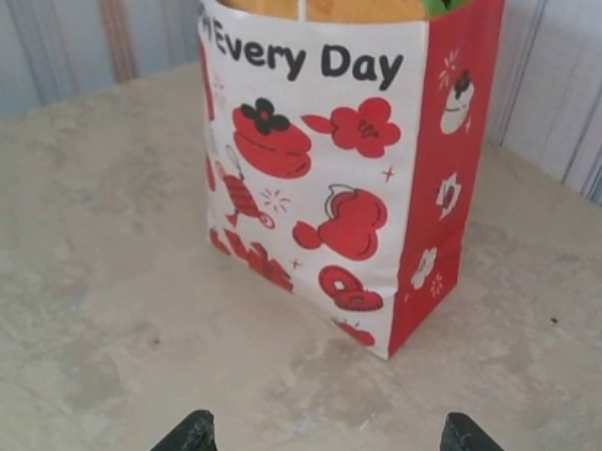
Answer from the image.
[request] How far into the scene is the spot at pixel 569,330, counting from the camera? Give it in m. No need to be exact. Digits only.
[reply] 0.47
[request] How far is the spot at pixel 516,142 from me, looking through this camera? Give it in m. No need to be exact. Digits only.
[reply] 0.65
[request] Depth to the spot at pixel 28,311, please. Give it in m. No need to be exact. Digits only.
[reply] 0.48
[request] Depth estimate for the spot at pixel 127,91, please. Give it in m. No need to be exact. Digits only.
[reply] 0.76
